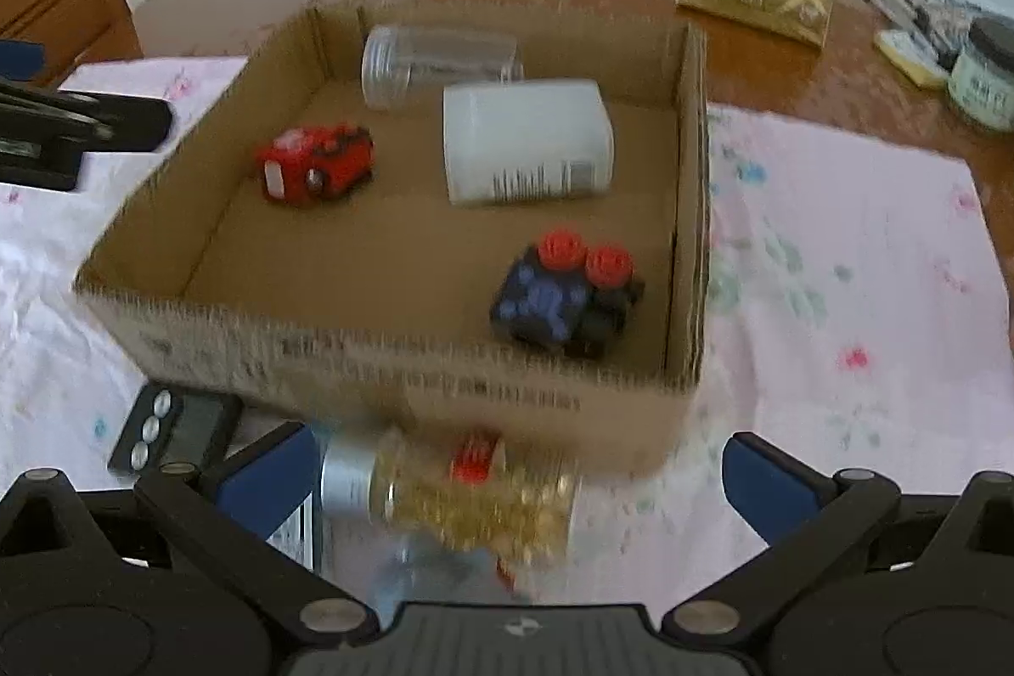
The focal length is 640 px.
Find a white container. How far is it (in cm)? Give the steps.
Position in the image: (516, 142)
Opposite edges: (444, 145), (612, 137)
Apparent size = sqrt((612 - 444)^2 + (145 - 137)^2) = 168 px
Actual size ≈ 8.2 cm
Depth = focal length * actual size / apparent size = 640 * 8.2 / 168 = 31.2 cm
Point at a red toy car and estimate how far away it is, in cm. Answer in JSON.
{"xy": [309, 165], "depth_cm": 30.5}
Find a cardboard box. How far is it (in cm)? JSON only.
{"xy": [356, 303], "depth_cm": 28.9}
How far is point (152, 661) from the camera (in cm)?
4.3
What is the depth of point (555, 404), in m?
0.21
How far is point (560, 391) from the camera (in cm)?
19.9
